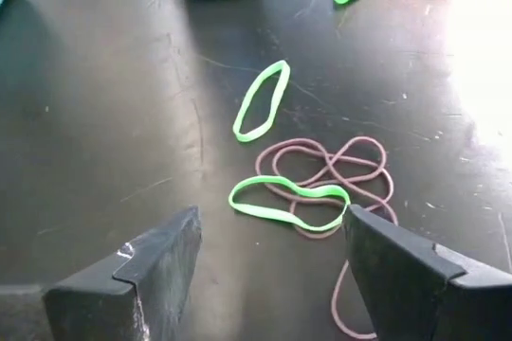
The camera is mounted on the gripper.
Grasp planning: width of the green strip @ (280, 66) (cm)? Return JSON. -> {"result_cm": 2.8}
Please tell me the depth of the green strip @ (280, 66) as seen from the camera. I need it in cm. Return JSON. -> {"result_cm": 25.8}
